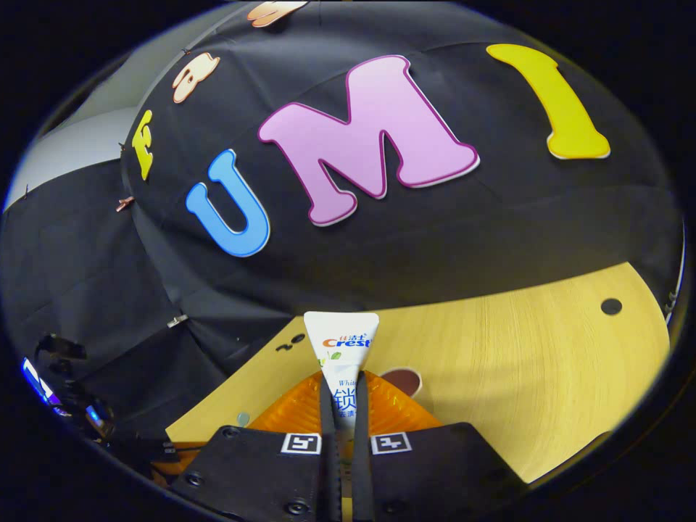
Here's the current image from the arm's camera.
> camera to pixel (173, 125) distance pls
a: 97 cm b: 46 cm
b
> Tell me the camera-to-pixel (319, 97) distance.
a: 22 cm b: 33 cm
b
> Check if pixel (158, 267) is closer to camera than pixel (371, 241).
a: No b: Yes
a
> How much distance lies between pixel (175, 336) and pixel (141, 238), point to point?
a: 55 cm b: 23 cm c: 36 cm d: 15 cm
a
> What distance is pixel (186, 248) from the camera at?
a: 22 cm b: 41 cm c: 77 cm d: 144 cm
c
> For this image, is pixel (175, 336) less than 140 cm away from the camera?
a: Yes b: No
a
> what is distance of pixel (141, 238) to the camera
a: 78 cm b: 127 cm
a
